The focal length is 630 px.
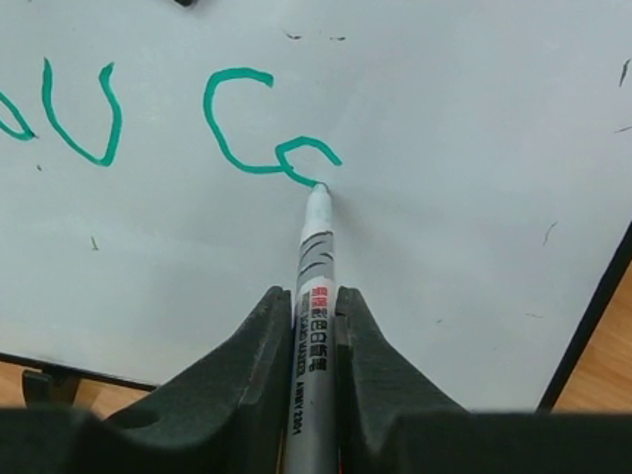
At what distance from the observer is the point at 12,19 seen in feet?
0.62

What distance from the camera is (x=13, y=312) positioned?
0.892 ft

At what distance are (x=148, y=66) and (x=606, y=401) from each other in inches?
10.66

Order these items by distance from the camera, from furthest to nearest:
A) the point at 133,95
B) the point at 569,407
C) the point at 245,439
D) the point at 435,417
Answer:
the point at 569,407, the point at 133,95, the point at 245,439, the point at 435,417

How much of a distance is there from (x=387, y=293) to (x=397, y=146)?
6.3cm

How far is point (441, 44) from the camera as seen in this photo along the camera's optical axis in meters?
0.17

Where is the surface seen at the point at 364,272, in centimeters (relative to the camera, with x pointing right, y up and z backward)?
(1.8, -1.3, -22.8)

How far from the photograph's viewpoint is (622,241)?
0.20 meters

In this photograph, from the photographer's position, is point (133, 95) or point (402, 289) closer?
point (133, 95)

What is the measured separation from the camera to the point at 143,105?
198mm

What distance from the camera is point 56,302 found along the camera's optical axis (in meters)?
0.26

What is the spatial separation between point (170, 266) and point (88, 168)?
47 millimetres

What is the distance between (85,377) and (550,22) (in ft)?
0.81

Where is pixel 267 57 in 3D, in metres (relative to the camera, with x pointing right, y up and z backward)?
(-0.014, 0.052, -0.182)

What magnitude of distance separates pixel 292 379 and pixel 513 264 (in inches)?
4.74

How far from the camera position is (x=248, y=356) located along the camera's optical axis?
3.96 inches

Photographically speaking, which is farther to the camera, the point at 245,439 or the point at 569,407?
the point at 569,407

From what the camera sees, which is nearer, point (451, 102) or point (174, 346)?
point (451, 102)

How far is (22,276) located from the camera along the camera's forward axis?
0.26 meters

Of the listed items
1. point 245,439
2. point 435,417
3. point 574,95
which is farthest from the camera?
point 574,95

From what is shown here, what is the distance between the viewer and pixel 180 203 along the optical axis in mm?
221

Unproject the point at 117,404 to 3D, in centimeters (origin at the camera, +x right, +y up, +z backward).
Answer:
(-9.8, -8.3, -31.6)

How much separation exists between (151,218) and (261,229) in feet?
0.13
